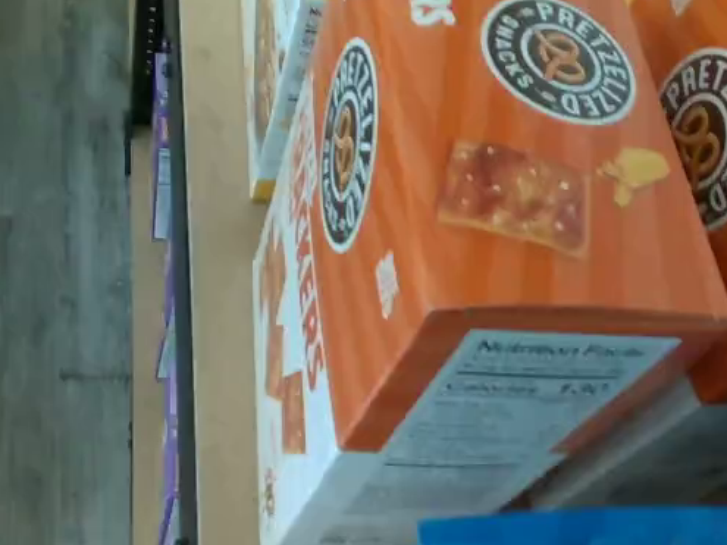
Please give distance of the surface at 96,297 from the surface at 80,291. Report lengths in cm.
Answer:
2.2 centimetres.
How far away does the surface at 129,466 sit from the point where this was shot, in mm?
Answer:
1065 millimetres.
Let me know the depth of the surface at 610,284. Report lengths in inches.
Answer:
7.2 inches.
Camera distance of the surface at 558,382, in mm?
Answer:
207 millimetres.
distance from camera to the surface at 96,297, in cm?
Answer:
116.9 centimetres.
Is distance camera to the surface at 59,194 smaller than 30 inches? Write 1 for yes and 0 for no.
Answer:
0
